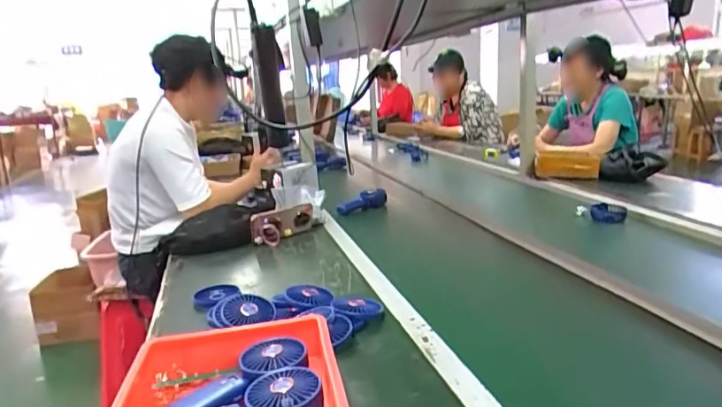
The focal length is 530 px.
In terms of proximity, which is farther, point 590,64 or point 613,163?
point 590,64

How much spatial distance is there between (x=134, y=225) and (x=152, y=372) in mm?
1120

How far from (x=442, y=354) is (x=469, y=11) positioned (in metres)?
1.439

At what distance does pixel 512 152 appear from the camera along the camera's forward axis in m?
2.419

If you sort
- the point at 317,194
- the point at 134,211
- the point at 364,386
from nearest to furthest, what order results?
the point at 364,386 → the point at 317,194 → the point at 134,211

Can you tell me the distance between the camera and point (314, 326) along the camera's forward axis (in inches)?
29.22

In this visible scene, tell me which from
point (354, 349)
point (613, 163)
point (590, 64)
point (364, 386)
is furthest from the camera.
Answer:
point (590, 64)

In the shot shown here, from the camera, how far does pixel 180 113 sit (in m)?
1.705

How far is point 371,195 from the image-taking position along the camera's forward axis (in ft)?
5.778

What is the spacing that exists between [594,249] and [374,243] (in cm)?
65.1

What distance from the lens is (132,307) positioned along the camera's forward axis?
5.750 feet

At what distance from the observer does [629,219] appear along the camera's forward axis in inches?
56.76

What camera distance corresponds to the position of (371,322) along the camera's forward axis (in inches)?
33.83

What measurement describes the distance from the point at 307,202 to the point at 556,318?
0.689 meters

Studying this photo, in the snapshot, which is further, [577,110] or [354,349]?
[577,110]

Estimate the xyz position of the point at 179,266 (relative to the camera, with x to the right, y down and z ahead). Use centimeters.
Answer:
(-44.6, 15.5, 130.7)

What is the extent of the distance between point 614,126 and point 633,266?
1.198 metres

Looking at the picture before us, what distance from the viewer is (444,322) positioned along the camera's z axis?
1.298 metres

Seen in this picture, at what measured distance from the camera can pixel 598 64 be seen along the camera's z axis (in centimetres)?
249.7

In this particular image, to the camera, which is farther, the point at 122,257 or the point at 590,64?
the point at 590,64

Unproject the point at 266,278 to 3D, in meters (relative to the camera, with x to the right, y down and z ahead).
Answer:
(-0.212, 0.168, 1.198)

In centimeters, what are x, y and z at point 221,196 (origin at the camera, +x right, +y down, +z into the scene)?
(-48.1, -2.3, 183.8)

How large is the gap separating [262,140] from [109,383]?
1010 millimetres
